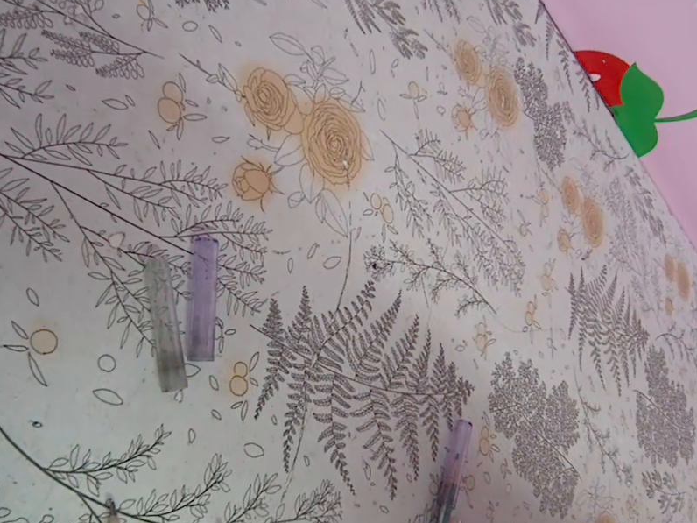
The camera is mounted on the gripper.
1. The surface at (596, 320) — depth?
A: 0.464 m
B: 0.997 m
A
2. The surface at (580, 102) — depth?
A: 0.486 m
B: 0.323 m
A
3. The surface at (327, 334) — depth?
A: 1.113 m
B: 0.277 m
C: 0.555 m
B
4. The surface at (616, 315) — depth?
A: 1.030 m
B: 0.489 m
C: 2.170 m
B
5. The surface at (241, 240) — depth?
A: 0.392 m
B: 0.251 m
B
